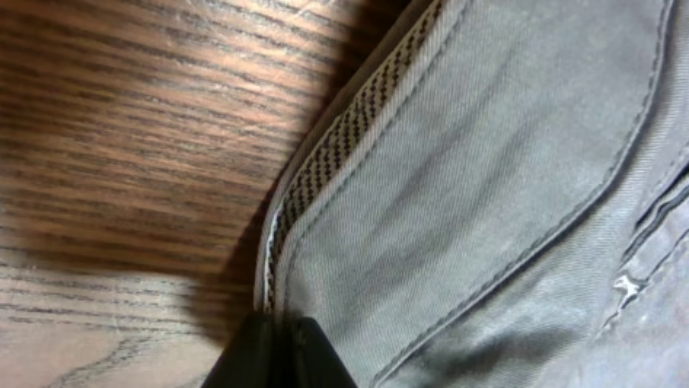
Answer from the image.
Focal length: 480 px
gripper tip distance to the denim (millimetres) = 72
